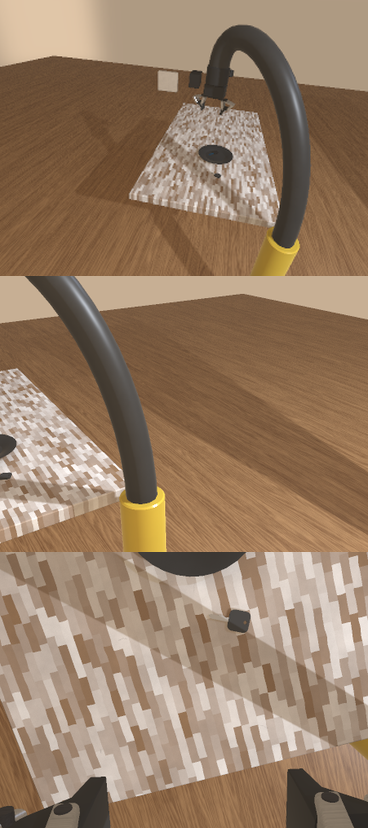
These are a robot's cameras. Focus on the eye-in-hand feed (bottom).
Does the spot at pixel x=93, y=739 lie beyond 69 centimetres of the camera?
Nope.

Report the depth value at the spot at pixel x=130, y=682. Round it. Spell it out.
Forty centimetres.

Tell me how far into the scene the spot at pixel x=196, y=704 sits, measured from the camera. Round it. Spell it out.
Forty-one centimetres.

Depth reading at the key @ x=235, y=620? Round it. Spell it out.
Thirty-eight centimetres.

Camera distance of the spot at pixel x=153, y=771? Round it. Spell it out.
Forty-three centimetres.

